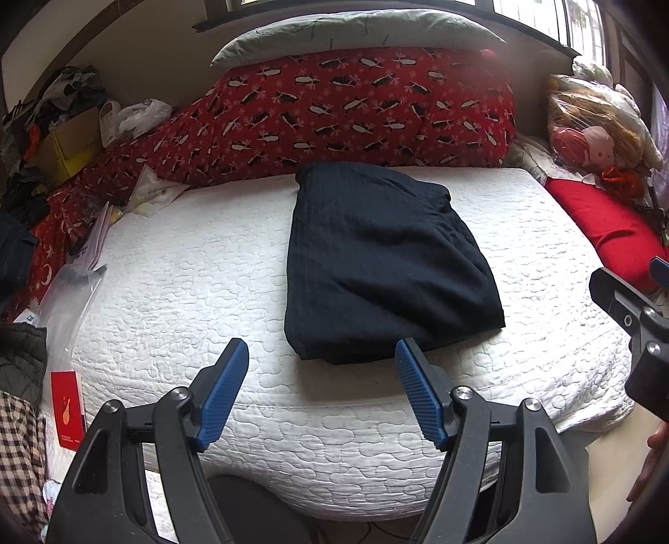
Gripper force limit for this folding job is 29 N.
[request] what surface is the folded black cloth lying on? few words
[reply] a white quilted mattress
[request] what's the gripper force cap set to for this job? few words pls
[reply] 29 N
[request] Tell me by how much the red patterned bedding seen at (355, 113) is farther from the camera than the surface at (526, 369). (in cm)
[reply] around 29.0 cm
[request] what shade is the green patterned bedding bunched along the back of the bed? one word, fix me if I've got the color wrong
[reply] Red
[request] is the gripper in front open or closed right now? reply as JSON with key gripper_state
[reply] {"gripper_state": "open"}
